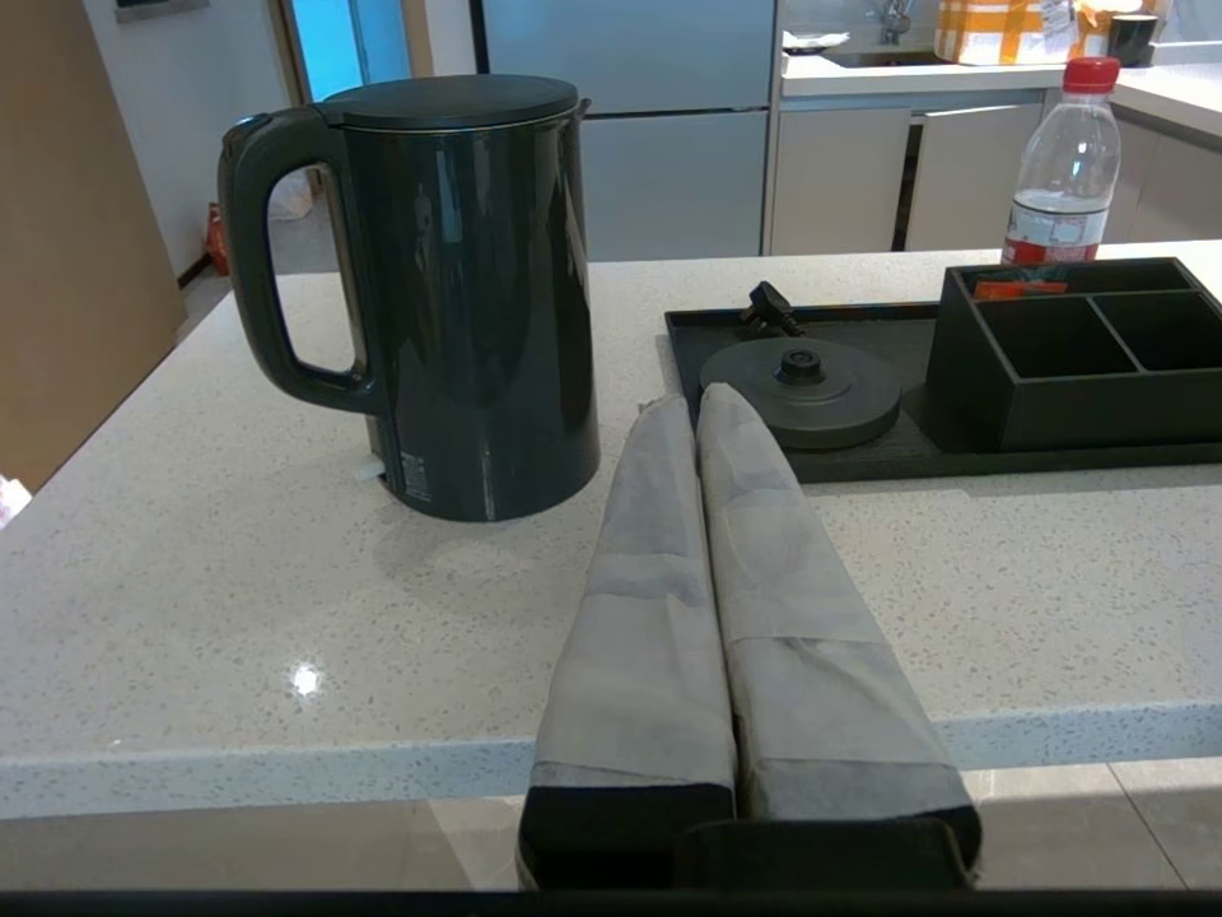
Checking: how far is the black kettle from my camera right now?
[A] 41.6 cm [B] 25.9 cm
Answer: [A] 41.6 cm
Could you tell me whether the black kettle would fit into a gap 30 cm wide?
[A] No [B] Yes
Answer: [B] Yes
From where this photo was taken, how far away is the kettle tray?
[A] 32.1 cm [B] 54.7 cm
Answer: [B] 54.7 cm
